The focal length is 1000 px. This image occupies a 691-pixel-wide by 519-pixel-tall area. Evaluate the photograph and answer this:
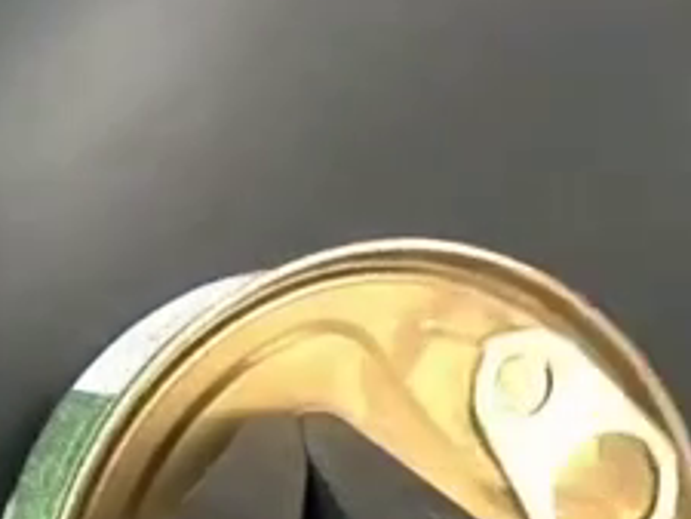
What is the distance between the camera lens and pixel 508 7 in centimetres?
13.9

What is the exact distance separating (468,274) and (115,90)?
0.05m

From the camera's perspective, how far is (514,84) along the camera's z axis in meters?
0.14

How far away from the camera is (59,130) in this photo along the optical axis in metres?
0.11

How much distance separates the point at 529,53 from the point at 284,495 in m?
0.08

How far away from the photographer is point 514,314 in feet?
0.38

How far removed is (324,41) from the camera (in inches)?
5.01

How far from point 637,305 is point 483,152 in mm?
32

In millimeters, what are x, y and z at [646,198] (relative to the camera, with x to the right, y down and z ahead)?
(42, -9, 148)

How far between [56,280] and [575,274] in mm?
71

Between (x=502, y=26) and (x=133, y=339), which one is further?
(x=502, y=26)

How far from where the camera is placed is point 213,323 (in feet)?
0.34

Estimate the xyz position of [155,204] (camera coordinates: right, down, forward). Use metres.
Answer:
(-0.023, -0.007, 0.118)

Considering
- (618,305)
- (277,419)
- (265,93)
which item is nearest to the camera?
(277,419)

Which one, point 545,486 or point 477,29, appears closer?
point 545,486

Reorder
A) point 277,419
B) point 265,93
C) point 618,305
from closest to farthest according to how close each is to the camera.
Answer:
point 277,419, point 265,93, point 618,305

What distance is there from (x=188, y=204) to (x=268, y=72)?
0.064 feet

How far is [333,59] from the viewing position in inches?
5.02

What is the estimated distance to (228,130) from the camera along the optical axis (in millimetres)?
122

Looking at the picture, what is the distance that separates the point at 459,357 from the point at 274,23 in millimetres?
47

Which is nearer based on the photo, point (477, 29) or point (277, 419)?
point (277, 419)

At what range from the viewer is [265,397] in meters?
0.10

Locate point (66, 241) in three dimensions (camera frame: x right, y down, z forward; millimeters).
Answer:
(-33, -2, 113)
